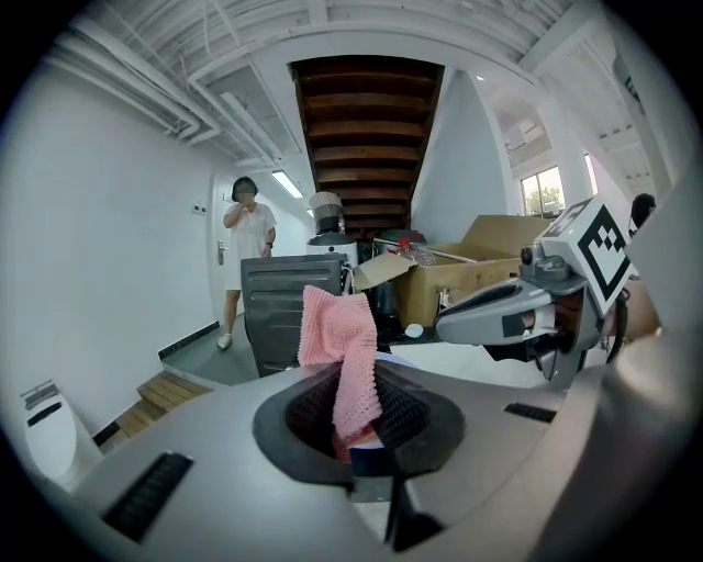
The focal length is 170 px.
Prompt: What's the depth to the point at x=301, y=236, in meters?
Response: 4.304 m or so.

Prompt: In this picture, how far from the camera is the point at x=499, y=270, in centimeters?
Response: Around 55.8 cm.

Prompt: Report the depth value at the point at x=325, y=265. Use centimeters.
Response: That's 73.1 cm.

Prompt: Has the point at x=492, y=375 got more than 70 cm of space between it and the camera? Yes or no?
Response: no

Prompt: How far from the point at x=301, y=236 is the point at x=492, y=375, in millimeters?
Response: Just about 4598 mm.

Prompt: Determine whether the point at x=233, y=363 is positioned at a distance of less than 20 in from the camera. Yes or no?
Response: no

